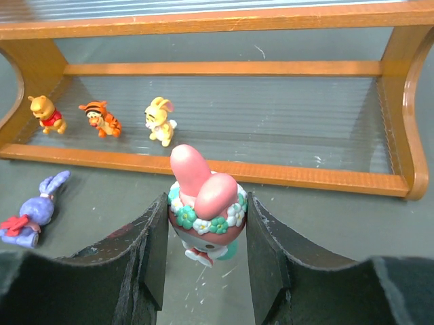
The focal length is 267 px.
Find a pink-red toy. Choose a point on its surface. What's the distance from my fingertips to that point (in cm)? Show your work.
Where the fingertips would meet: at (210, 201), depth ~ 14.9 cm
Pink-red toy: at (207, 199), depth ~ 12.1 cm
Ahead = object depth - fingertip depth = 12.1 - 14.9 = -2.8 cm
Right of the fingertips ~ -0.1 cm
Down from the fingertips ~ -0.4 cm
Straight-line distance = sqrt(ahead**2 + right**2 + down**2) = sqrt((-2.8)**2 + (-0.1)**2 + (-0.4)**2) = 2.8 cm
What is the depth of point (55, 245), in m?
0.28
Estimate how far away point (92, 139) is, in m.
0.36
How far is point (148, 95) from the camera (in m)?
0.39
